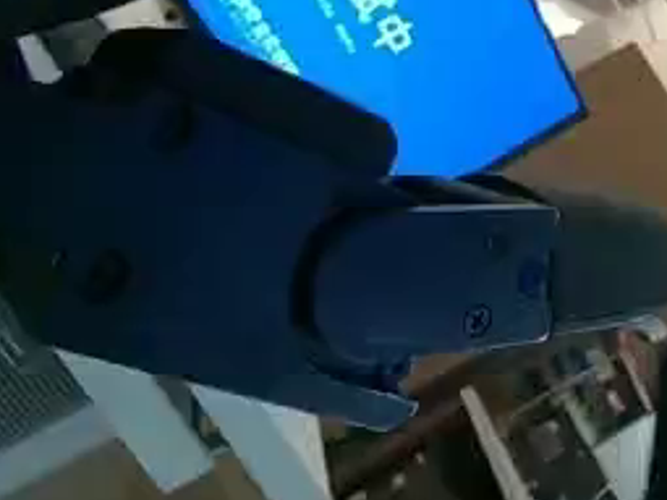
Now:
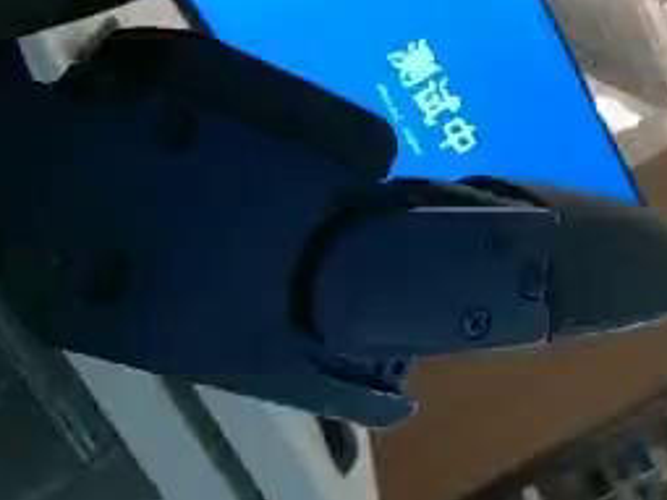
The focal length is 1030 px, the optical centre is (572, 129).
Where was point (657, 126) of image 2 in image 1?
[598, 32]
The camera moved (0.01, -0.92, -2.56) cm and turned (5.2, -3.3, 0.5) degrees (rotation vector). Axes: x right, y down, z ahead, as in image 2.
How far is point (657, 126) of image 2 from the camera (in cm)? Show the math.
In image 1: (598, 32)
Lens distortion: small
With the camera's turn undone = (598, 32) rotated by (-5.2, 3.3, -0.5) degrees = (657, 125)
Shift in y = 125 - 126 = -1 px, too small to triangulate
Estimated depth: about 558.5 cm
